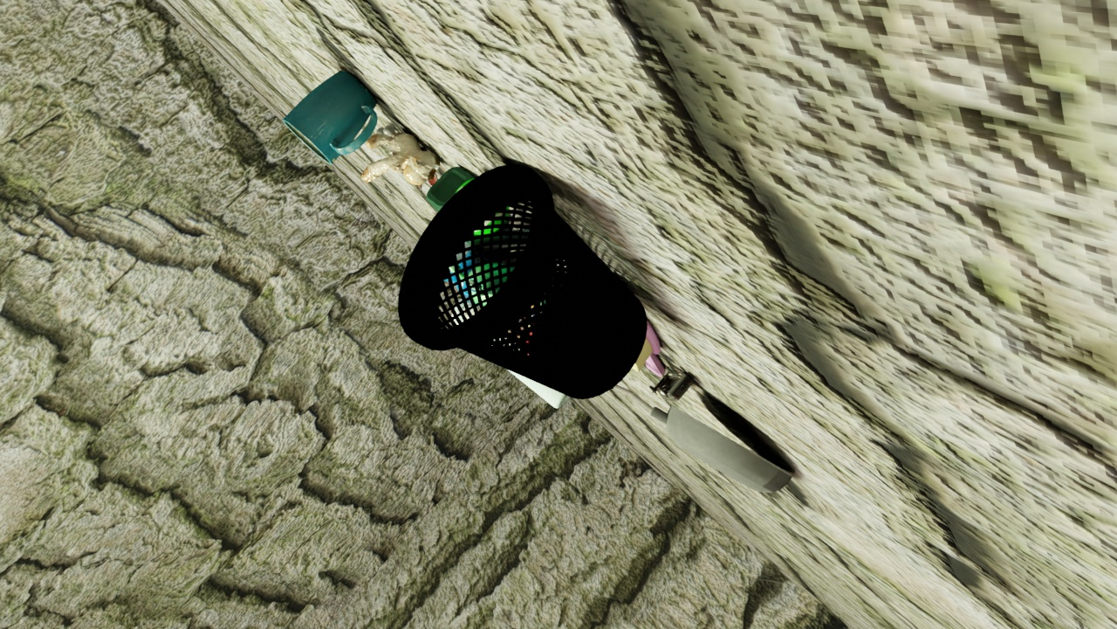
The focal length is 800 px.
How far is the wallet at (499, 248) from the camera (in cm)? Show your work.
Opposite edges: (472, 246), (526, 246)
Actual size ~ 6.7 cm
Size in the image = 526 - 472 = 54 px
Depth = focal length * actual size / size in the image = 800 * 6.7 / 54 = 99.3 cm
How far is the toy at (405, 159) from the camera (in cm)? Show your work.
Opposite edges: (364, 168), (437, 168)
Actual size ~ 9.9 cm
Size in the image = 437 - 364 = 73 px
Depth = focal length * actual size / size in the image = 800 * 9.9 / 73 = 108.5 cm
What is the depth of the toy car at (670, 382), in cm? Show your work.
Opposite edges: (687, 372), (664, 398)
Actual size ~ 4.5 cm
Size in the image = sqrt((687 - 664)**2 + (398 - 372)**2) = 35 px
Depth = focal length * actual size / size in the image = 800 * 4.5 / 35 = 102.9 cm
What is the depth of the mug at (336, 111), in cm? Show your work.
Opposite edges: (366, 86), (307, 145)
Actual size ~ 11.0 cm
Size in the image = sqrt((366 - 307)**2 + (145 - 86)**2) = 83 px
Depth = focal length * actual size / size in the image = 800 * 11.0 / 83 = 106.0 cm
